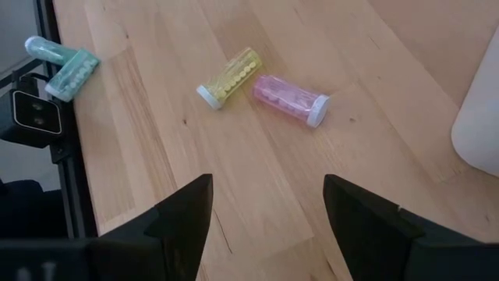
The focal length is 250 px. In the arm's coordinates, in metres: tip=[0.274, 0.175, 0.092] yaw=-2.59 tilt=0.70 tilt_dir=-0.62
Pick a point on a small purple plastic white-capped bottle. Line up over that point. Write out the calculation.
Small purple plastic white-capped bottle: at (302, 104)
Spot straight below the gripper: (302, 197)
Error right in the image ≈ 0.006 m
Error up in the image ≈ 0.073 m
Image right, in the arm's axes = (cos(yaw), sin(yaw)) = (cos(-2.59), sin(-2.59)) = (-0.852, -0.524)
Image up, in the arm's axes = (-sin(yaw), cos(yaw)) = (0.524, -0.852)
Move = error right × image right + error up × image up = 0.006 × (-0.852, -0.524) + 0.073 × (0.524, -0.852) = (0.033, -0.065) m
Target = tip + move = (0.274, 0.175) + (0.033, -0.065) = (0.307, 0.110) m
Distance to move = √(0.033² + (-0.065)²) = 0.073 m
Lined up already (within 0.02 m)? 0.073 ≥ 0.02, so no
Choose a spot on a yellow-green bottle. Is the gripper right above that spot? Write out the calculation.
Yellow-green bottle: at (215, 90)
Spot straight below the gripper: (302, 197)
Error right in the image ≈ -0.070 m
Error up in the image ≈ 0.095 m
Image right, in the arm's axes = (cos(yaw), sin(yaw)) = (cos(-2.59), sin(-2.59)) = (-0.852, -0.524)
Image up, in the arm's axes = (-sin(yaw), cos(yaw)) = (0.524, -0.852)
Move = error right × image right + error up × image up = -0.070 × (-0.852, -0.524) + 0.095 × (0.524, -0.852) = (0.109, -0.044) m
Target = tip + move = (0.274, 0.175) + (0.109, -0.044) = (0.383, 0.131) m
Distance to move = √(0.109² + (-0.044)²) = 0.118 m
Lined up (within 0.02 m)? 0.118 ≥ 0.02, so no
